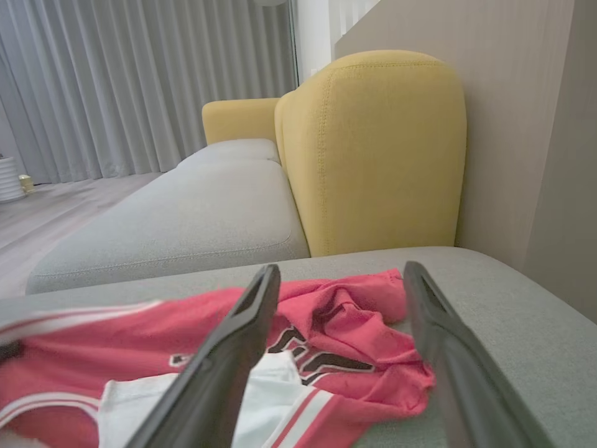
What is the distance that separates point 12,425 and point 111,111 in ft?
13.11

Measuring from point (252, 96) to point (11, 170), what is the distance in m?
2.32

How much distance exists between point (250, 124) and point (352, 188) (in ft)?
8.01

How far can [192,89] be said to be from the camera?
3.54 meters

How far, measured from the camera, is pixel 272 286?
0.10 meters

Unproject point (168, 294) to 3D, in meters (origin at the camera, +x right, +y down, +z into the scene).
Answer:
(-0.165, 0.091, 0.409)

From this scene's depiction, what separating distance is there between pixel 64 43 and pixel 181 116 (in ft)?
4.01

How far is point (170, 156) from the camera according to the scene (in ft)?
12.22

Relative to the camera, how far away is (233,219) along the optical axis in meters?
0.72

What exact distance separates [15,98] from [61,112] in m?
0.43

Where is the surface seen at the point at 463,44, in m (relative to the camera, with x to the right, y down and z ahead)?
(0.318, -0.348, 0.575)

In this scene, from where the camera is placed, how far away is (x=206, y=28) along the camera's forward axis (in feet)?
11.09

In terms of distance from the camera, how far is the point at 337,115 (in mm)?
523

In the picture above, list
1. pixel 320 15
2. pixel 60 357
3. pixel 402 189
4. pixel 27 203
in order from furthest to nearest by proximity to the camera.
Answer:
pixel 27 203 > pixel 320 15 > pixel 402 189 > pixel 60 357

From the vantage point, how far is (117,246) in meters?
0.66

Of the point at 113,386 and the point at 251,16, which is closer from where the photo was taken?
the point at 113,386

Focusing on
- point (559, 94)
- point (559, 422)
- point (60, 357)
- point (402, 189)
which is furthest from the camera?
point (402, 189)

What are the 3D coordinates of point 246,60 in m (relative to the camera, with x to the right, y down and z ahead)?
(-0.543, -1.751, 3.499)

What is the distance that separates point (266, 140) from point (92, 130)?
2125mm

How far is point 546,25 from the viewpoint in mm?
386

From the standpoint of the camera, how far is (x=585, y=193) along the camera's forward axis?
0.43 metres

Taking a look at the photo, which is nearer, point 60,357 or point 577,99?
point 60,357

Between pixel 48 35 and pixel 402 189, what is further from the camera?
pixel 48 35
